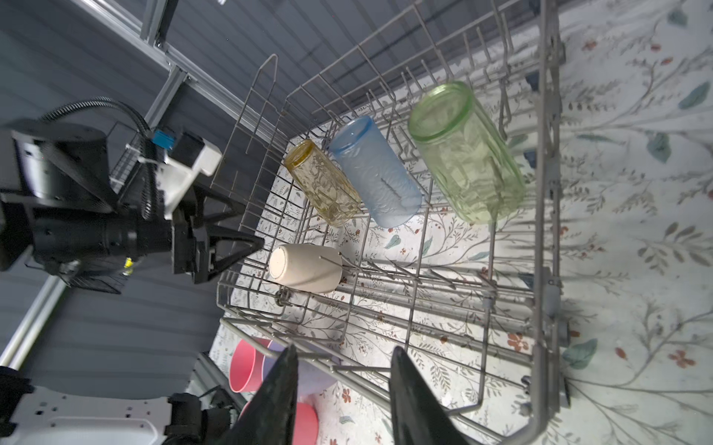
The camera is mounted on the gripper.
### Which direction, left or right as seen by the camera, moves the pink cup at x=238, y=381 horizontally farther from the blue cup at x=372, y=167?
left

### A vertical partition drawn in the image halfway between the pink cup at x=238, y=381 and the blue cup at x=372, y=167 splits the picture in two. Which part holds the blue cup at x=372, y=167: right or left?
right

